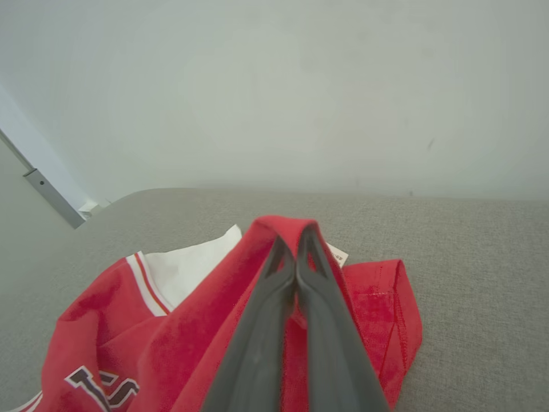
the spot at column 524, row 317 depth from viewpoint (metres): 0.16
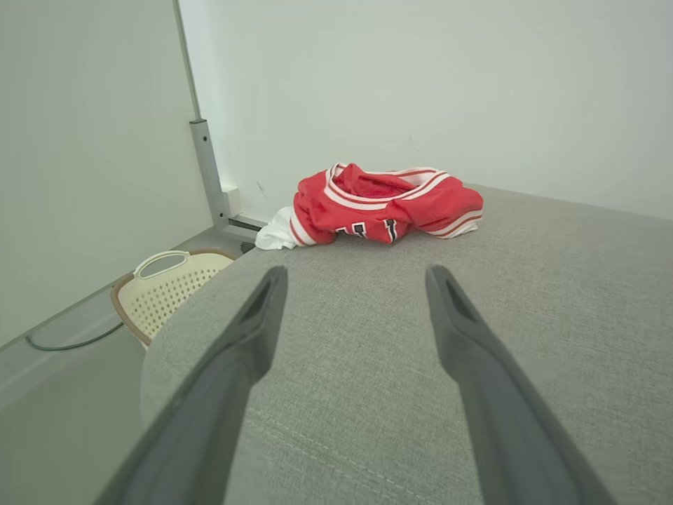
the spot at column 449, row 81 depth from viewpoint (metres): 0.65
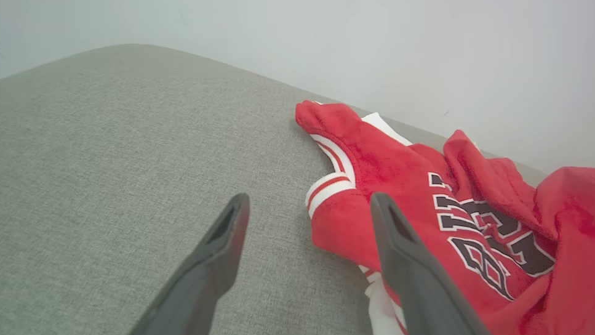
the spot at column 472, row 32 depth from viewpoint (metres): 0.56
